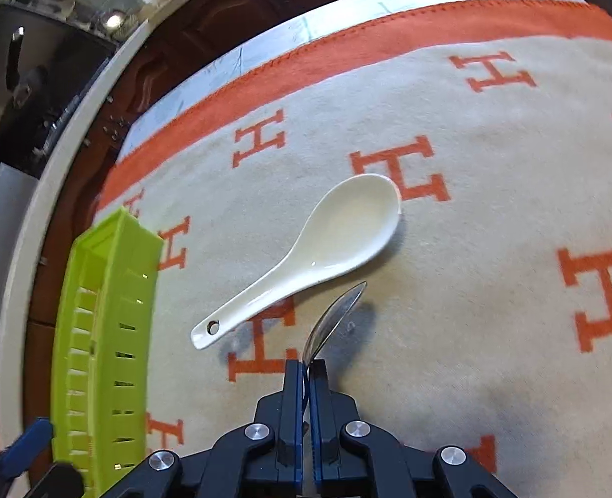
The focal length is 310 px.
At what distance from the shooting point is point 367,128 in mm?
173

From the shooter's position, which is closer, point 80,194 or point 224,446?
point 224,446

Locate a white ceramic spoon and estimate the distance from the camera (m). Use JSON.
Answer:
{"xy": [338, 232], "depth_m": 0.148}

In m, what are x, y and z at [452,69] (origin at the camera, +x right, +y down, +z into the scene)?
(0.094, -0.122, 0.160)

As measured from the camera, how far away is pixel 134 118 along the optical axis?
22.25 inches

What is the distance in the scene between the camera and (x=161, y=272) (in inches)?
8.70

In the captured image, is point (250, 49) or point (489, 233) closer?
point (489, 233)

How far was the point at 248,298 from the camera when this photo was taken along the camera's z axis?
14.7 centimetres

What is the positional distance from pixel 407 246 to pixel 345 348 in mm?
54

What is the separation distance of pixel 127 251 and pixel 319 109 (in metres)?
0.169

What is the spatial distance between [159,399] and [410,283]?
17.9 cm

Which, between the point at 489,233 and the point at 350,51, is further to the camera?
the point at 350,51

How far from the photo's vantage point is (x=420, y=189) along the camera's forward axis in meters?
0.142

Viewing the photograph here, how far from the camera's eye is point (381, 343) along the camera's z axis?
0.125 meters

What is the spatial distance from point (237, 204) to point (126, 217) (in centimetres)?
8.7

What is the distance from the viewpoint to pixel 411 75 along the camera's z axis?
174 mm

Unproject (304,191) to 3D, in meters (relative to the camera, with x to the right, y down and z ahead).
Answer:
(-0.001, -0.034, 0.177)

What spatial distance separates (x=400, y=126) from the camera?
6.38 inches
